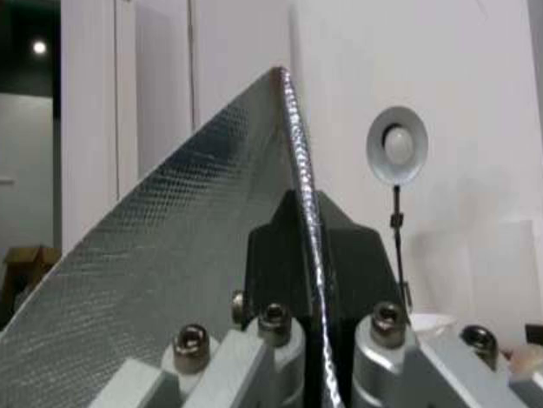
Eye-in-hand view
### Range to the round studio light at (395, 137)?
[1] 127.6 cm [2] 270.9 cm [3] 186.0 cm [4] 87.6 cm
4

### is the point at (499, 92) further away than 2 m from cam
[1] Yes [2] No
2

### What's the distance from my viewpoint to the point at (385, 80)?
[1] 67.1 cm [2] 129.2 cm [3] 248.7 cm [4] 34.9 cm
2

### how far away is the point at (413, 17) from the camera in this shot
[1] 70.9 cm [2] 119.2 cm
2

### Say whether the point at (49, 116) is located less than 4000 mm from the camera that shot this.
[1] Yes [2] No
2

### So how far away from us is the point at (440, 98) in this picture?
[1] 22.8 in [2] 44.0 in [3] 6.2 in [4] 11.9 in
2

